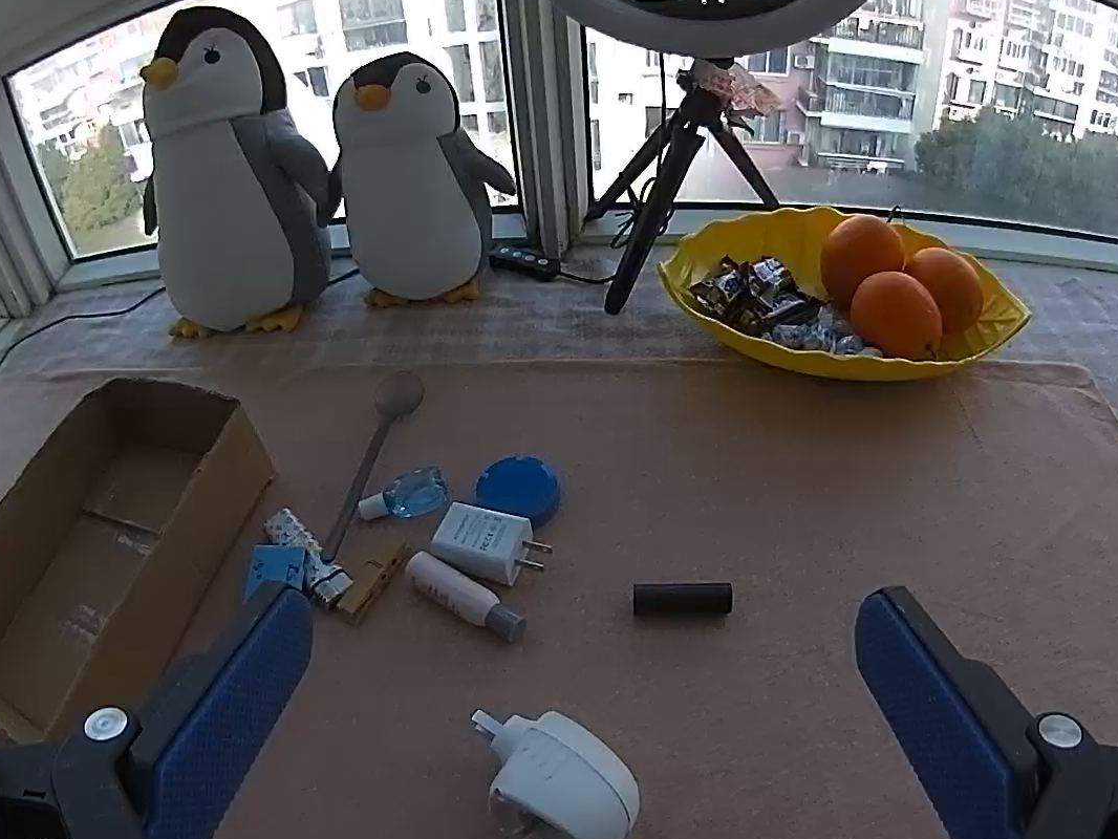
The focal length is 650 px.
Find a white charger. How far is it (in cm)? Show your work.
Location: (487, 544)
Opposite edges: (441, 521), (542, 566)
Apparent span = √((542 - 441)² + (566 - 521)²) = 111 px
Physical span ≈ 6.2 cm
Distance from the camera = focal length × physical span / apparent span = 650 × 6.2 / 111 = 36.3 cm
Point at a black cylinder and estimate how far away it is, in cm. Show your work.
Location: (662, 597)
Opposite edges: (632, 599), (731, 598)
Apparent span = √((731 - 632)² + (599 - 598)²) = 99 px
Physical span ≈ 5.1 cm
Distance from the camera = focal length × physical span / apparent span = 650 × 5.1 / 99 = 33.5 cm
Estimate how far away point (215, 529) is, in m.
0.345
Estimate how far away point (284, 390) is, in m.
0.475
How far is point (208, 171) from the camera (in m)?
0.456
